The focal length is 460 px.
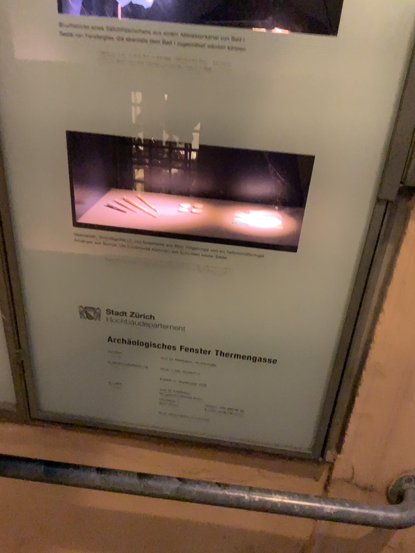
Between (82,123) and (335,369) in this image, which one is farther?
(335,369)

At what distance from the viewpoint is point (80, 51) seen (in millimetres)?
630

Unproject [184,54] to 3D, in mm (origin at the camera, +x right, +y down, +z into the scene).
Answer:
(-31, -289, 615)

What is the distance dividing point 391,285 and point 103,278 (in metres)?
0.48

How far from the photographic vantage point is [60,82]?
25.6 inches

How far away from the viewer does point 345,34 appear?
1.91 feet

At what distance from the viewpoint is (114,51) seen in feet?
2.04

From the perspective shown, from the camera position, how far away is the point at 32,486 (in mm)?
1071

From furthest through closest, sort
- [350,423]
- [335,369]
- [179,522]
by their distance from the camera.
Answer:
1. [179,522]
2. [350,423]
3. [335,369]

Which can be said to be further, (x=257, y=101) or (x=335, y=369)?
(x=335, y=369)

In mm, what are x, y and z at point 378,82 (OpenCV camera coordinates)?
(225, -247, 603)

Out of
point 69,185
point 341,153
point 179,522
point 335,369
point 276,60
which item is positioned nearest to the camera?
point 276,60

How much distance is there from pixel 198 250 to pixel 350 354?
33 cm

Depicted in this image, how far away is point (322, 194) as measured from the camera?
2.22 feet

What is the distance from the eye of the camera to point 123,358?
0.87 meters

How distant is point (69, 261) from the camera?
786mm

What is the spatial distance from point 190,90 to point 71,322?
1.51 feet

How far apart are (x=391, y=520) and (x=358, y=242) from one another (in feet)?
1.81

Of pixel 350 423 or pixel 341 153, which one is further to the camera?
pixel 350 423

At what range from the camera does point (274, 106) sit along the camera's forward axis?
2.07ft

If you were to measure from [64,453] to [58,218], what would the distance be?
54 cm

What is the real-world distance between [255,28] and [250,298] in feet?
1.34

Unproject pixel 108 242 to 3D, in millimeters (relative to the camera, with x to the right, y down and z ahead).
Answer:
(-163, -47, 762)
